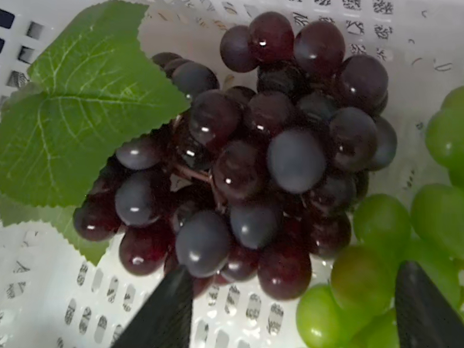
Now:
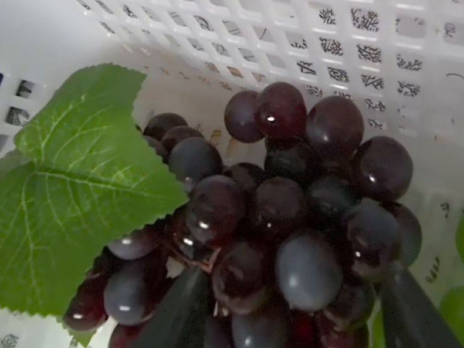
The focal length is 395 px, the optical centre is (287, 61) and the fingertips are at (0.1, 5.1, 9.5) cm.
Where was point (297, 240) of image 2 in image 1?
[286, 132]
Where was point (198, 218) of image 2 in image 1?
[199, 124]
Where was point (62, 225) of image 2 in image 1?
[76, 137]
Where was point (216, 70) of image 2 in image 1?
[212, 7]
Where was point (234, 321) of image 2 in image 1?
[232, 213]
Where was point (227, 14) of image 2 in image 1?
out of view
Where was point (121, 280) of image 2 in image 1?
[130, 186]
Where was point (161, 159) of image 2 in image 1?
[164, 75]
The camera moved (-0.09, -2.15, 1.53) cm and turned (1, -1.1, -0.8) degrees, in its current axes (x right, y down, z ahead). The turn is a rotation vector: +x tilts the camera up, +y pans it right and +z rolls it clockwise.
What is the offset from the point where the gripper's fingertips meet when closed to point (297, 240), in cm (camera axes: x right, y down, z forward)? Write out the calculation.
Match in image 1: (286, 132)
Lens distortion: small
Corrected for the turn = (286, 132) rotated by (-1, 1.1, 0.8) degrees = (293, 139)
Parallax in y = 139 - 240 = -101 px
Pixels from centre = 139 - 61 = 78 px
Depth = (focal length * move down - pixels from centre * move ahead) / parallax = (395 * (-2.15) - 78 * 1.53) / (-101) = (-849.25 - 119.34) / (-101) = -968.59 / (-101) = 9.6 cm
Right of the camera ≈ 0.2 cm
Down from the camera ≈ 4.1 cm
Offset = (right, down, depth) - fingertips = (0.2, 4.1, 9.6) - (0.1, 5.1, 9.5) = (0.1, -1.0, 0.1) cm
Would closing now pinch that exact spot? maybe
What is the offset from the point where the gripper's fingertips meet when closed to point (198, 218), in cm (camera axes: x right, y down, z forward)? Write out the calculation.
Match in image 1: (199, 124)
Lens distortion: small
Corrected for the turn = (199, 124) rotated by (-1, 1.1, 0.8) degrees = (206, 130)
Parallax in y = 130 - 218 = -88 px
Pixels from centre = 130 - 61 = 69 px
Depth = (focal length * move down - pixels from centre * move ahead) / parallax = (395 * (-2.15) - 69 * 1.53) / (-88) = (-849.25 - 105.57) / (-88) = -954.82 / (-88) = 10.9 cm
Right of the camera ≈ -2.5 cm
Down from the camera ≈ 4.0 cm
Offset = (right, down, depth) - fingertips = (-2.5, 4.0, 10.9) - (0.1, 5.1, 9.5) = (-2.6, -1.1, 1.4) cm
Would closing now pinch that exact spot? no
